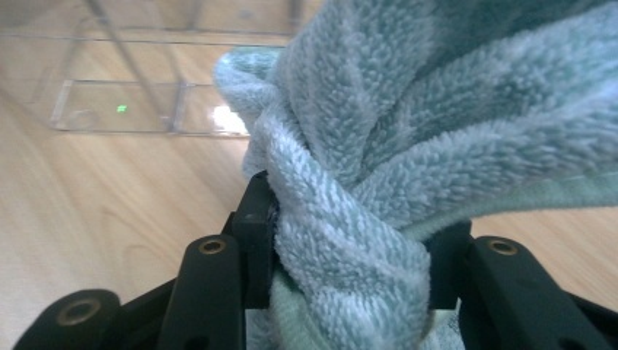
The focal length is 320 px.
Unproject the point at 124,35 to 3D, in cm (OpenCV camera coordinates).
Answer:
(-14.4, -10.9, 24.7)

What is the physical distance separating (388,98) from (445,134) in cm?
1.3

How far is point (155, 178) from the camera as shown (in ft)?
0.656

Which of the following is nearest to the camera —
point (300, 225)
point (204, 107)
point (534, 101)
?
point (534, 101)

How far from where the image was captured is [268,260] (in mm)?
75

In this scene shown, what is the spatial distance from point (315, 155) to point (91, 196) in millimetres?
179

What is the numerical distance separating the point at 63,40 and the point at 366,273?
0.958 feet

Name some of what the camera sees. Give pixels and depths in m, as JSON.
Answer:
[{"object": "bunched pale blue-green towel", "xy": [408, 146], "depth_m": 0.067}]

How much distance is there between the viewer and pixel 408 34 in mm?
56

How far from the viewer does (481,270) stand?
0.211 feet

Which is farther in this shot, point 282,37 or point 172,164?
point 282,37

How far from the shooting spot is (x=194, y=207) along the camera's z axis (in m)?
0.194

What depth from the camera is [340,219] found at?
0.069 metres

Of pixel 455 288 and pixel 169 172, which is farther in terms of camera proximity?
pixel 169 172

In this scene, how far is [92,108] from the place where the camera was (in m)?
0.217

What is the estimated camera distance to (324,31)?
0.062 m

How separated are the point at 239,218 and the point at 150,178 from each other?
5.91 inches

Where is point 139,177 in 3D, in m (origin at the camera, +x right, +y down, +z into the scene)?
(-0.107, 0.002, 0.199)
